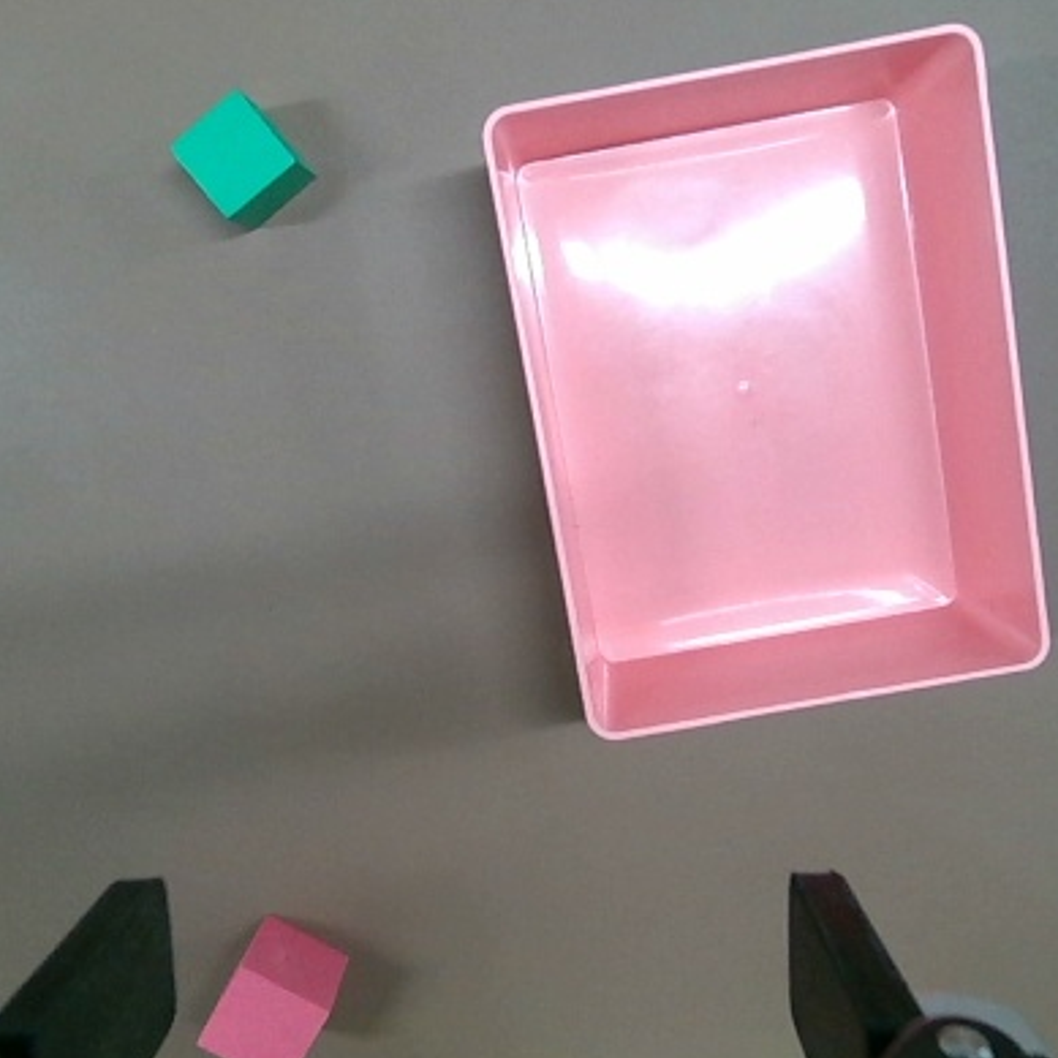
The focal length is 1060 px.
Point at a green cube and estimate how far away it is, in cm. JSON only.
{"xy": [232, 150], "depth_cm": 55.6}
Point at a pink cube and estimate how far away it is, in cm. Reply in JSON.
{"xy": [281, 994], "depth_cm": 61.6}
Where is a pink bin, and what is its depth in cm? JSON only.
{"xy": [757, 273], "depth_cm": 60.5}
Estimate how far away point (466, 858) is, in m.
0.665
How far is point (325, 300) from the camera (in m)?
0.613
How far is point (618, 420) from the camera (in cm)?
62.0
